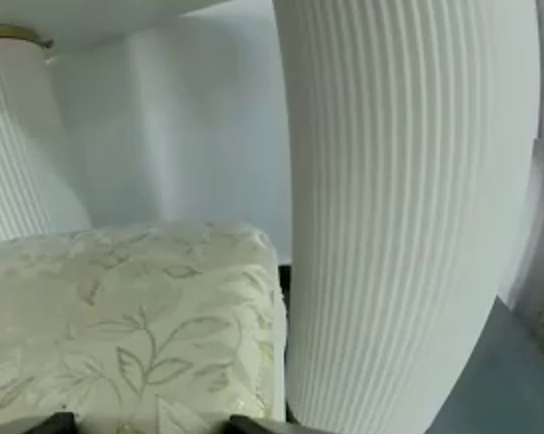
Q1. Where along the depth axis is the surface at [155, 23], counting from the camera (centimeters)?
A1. About 56.4 centimeters.

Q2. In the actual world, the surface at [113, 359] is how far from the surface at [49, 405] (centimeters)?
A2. About 3.4 centimeters.

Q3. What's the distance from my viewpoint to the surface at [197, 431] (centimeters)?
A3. About 9.4 centimeters.

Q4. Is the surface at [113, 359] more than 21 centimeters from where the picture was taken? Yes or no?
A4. No.

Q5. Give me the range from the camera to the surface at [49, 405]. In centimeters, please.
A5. About 8.2 centimeters.

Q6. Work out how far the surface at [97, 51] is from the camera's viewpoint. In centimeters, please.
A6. About 57.9 centimeters.

